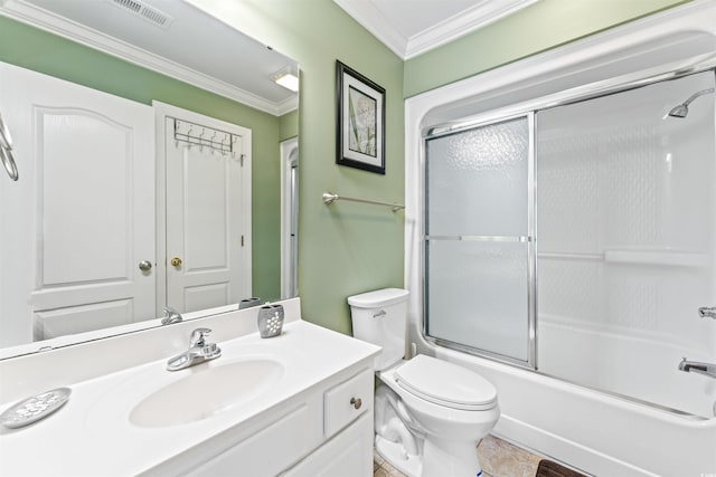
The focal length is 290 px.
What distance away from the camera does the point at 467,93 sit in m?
1.77

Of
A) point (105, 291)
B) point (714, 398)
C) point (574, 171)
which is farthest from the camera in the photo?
point (574, 171)

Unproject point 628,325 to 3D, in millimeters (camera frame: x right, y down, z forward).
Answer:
(1789, 578, 1913)

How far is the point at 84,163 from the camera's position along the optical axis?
790 mm

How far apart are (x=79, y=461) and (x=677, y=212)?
2753mm

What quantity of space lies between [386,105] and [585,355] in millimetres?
2213

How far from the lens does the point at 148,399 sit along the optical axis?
742 millimetres

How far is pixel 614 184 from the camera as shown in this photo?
196 cm

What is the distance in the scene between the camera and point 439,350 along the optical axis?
1.95 m

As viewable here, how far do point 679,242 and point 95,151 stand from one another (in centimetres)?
283

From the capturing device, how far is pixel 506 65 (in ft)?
5.30

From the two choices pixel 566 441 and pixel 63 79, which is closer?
pixel 63 79

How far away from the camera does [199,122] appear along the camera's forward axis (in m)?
1.04

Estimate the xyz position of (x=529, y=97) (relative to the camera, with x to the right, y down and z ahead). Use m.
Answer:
(1.07, -0.88, 1.80)

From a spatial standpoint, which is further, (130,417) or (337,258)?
(337,258)

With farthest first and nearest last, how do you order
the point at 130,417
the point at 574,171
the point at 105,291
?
1. the point at 574,171
2. the point at 105,291
3. the point at 130,417

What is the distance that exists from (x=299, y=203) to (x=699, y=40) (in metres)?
1.91

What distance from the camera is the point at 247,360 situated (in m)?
0.96

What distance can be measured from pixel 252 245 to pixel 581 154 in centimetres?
231

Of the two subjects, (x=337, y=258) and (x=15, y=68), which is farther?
(x=337, y=258)

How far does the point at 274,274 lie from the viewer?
4.13ft

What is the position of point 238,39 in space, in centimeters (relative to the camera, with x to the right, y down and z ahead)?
(-47, -78, 113)

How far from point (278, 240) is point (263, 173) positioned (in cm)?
29
